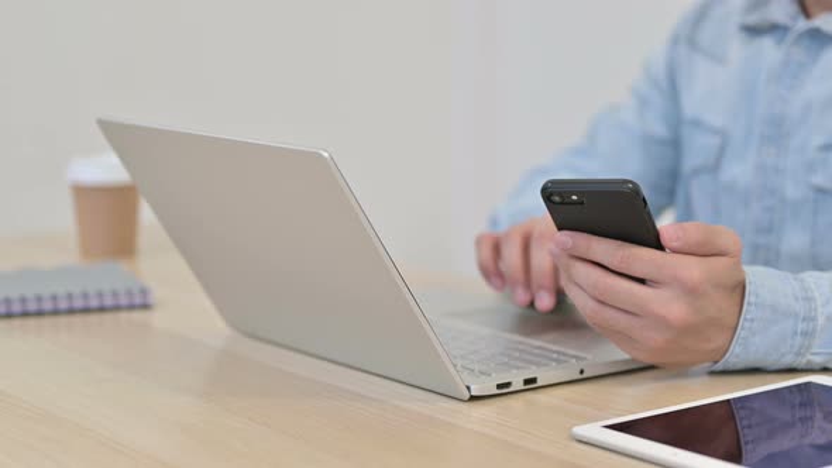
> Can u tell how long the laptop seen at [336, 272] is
0.41 meters
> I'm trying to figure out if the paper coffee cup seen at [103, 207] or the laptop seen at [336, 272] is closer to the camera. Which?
the laptop
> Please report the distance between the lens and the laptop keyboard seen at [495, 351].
1.31 meters
